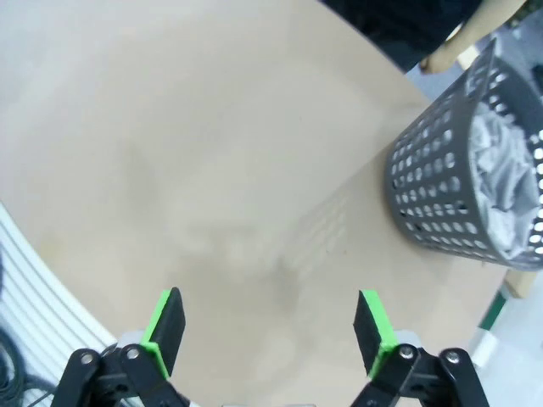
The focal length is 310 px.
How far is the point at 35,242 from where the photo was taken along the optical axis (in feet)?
1.082

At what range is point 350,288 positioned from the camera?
0.406 m

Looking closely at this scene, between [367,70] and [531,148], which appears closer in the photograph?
[531,148]

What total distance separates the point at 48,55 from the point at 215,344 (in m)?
0.509

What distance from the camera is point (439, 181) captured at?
287 millimetres

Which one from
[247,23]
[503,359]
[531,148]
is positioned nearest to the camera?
[531,148]

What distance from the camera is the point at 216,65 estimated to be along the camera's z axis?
0.399m

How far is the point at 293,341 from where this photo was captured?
15.18 inches

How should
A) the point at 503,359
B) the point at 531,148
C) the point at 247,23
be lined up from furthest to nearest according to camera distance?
the point at 503,359 > the point at 247,23 > the point at 531,148

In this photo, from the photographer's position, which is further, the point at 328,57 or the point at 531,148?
the point at 328,57

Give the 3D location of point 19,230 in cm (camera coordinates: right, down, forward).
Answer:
(-35.2, 2.6, 32.6)

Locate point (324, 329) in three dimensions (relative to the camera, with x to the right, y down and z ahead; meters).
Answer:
(0.072, 0.160, 0.395)

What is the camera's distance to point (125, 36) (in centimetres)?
37.8

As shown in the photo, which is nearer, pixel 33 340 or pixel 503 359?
pixel 33 340

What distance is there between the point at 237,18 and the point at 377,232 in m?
0.391

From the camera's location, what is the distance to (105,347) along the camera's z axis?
33.7 centimetres

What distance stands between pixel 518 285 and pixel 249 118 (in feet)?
4.739

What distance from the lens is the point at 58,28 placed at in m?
0.357

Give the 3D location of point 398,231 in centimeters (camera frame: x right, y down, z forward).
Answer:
(18.7, 3.0, 42.8)

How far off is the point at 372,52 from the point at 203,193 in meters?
0.363

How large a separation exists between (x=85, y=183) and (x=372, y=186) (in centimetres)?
39.8

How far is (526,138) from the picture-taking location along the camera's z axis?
0.310m

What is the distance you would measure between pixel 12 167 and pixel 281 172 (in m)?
0.398
